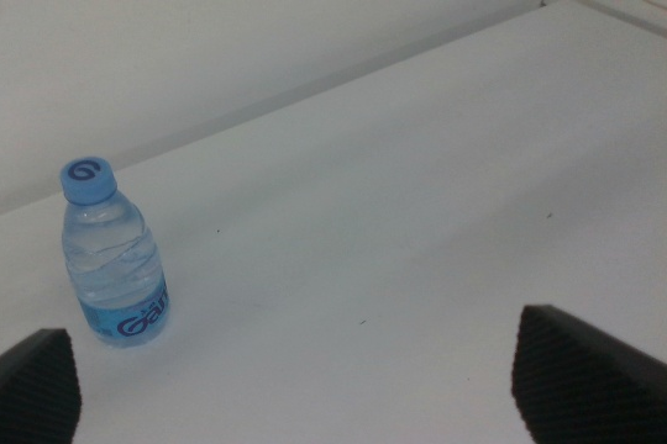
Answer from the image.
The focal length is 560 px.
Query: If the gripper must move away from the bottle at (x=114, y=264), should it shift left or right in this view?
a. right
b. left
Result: a. right
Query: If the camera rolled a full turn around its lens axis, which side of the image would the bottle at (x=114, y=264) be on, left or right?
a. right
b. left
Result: b. left
